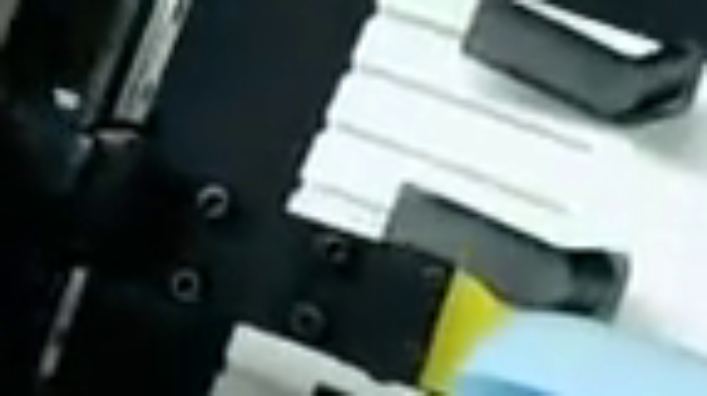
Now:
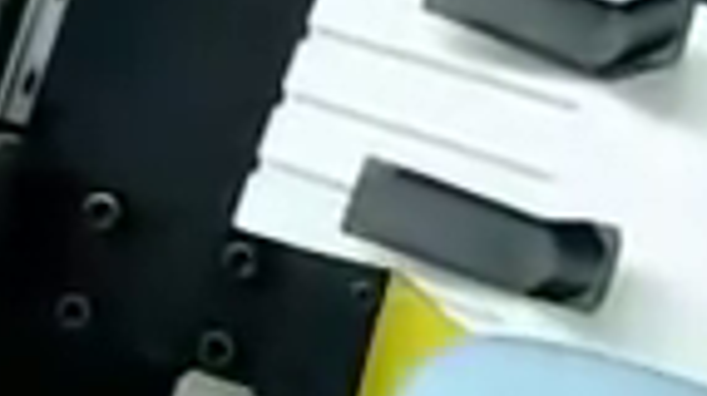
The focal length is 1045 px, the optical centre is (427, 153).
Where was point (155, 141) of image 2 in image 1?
[202, 159]
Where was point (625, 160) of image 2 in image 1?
[635, 198]
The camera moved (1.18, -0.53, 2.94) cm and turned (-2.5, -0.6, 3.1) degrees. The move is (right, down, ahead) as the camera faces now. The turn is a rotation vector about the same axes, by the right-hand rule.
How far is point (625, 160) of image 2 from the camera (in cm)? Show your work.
In image 1: (635, 198)
Lens distortion: small
Corrected for the turn = (635, 198) rotated by (2.5, 0.6, -3.1) degrees = (647, 141)
Disparity in x = 647 - 625 = 22 px
Pixels from centre = 647 - 427 = 220 px
Depth = (focal length * move right - pixels from centre * move ahead) / disparity = (1045 * 1.18 - 220 * 2.94) / 22 = (1233.1 - 646.8) / 22 = 586.3 / 22 = 26.6 cm
